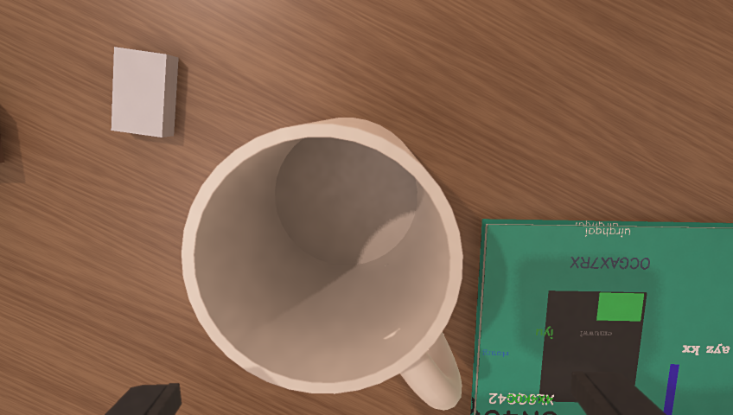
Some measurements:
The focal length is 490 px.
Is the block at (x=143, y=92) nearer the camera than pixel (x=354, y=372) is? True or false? False.
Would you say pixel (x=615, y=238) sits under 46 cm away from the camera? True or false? True.
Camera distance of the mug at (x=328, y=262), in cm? 21.8
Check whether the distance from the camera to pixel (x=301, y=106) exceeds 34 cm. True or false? False.
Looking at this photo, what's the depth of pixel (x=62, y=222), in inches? 8.7
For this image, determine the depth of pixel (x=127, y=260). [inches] 8.8
